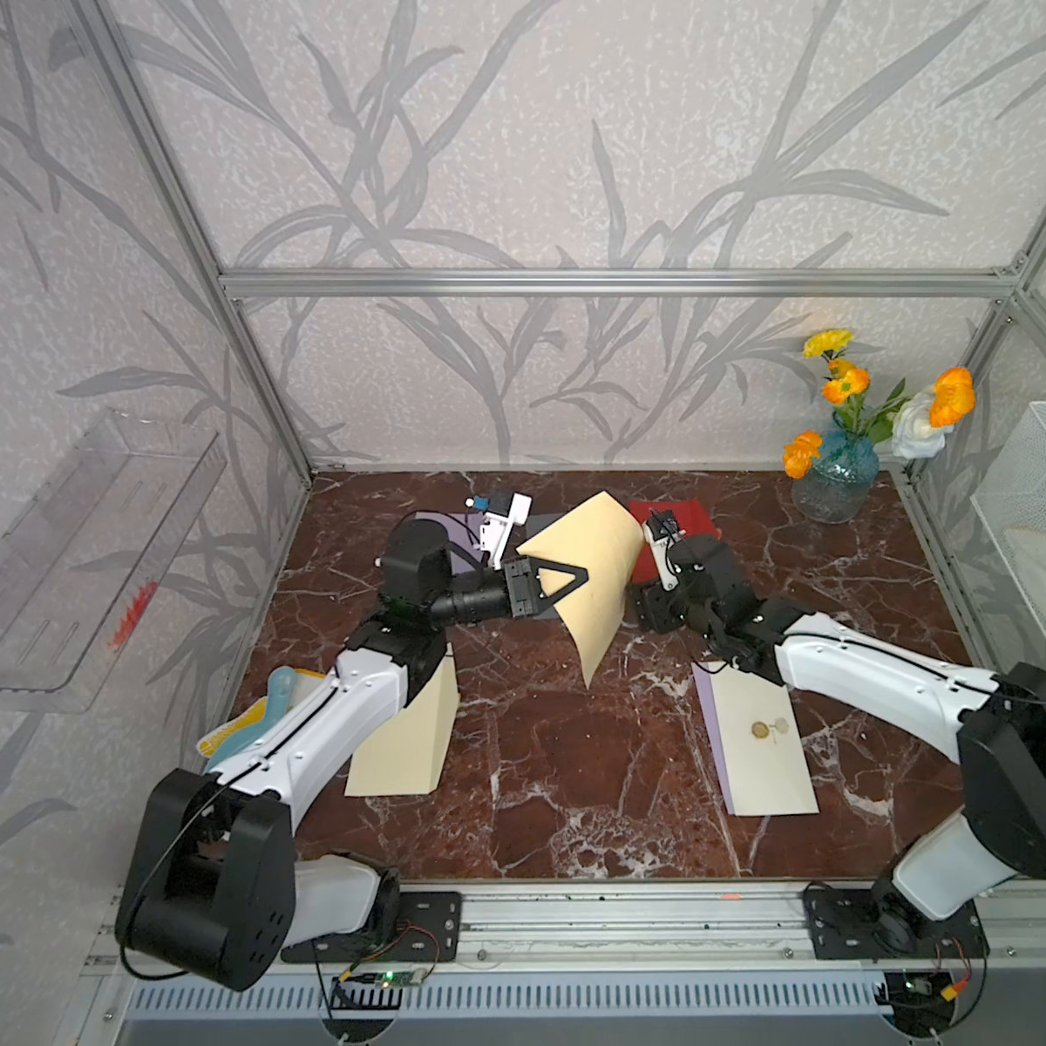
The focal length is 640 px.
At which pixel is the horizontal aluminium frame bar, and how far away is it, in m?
(232, 283), 0.950 m
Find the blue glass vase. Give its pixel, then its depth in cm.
(841, 485), 107.5 cm
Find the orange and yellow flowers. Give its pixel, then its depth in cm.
(918, 426), 82.9 cm
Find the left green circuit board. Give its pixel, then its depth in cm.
(393, 979), 71.5 cm
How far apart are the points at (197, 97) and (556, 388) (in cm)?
62.3
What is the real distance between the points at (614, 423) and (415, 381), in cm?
36.6
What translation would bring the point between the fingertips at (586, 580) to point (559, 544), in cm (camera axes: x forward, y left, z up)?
0.3, 3.1, 4.1
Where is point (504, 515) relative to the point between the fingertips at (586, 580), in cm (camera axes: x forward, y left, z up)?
-2.6, 9.1, 7.4
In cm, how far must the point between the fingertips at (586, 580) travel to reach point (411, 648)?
21.7
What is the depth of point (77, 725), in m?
0.725
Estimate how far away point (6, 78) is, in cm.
63.5
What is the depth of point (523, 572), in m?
0.677
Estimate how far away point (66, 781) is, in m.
0.716
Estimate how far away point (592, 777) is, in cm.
87.1
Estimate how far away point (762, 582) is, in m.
1.074
